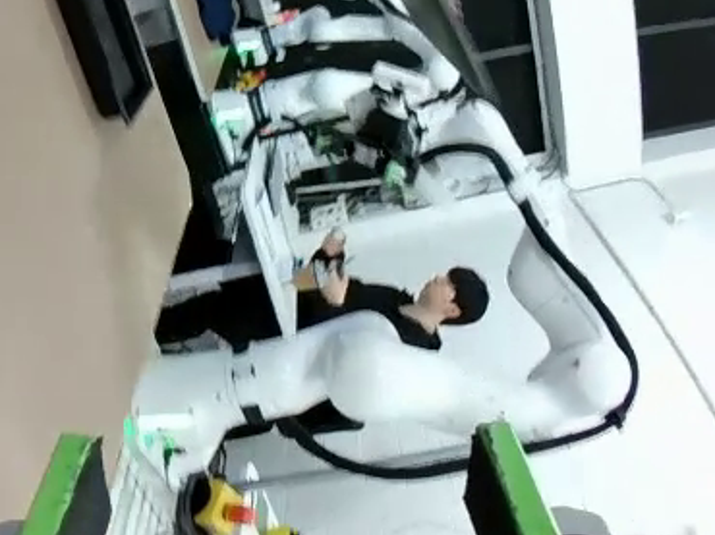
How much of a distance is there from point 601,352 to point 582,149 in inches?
170.71

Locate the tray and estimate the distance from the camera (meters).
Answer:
(103, 31), 0.704 meters

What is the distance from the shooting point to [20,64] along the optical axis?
0.525m

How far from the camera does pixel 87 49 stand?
0.651 meters

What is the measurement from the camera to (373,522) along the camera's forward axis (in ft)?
9.997

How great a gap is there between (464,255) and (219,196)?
2.904 metres

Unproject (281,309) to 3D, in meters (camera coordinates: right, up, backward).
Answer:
(-0.233, -0.131, -2.142)

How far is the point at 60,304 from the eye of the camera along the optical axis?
53.3 cm

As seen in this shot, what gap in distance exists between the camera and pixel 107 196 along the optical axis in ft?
2.224

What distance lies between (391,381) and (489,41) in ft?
14.243

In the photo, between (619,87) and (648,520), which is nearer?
(648,520)

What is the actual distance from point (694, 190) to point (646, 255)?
35.35 inches

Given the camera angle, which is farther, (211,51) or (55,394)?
(211,51)

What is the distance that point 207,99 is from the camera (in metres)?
1.764

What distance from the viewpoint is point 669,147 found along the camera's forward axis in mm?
5053

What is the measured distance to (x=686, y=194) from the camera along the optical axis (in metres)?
4.601

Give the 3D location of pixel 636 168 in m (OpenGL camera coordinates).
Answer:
(2.153, 0.739, -5.065)

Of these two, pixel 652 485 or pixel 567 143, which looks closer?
pixel 652 485
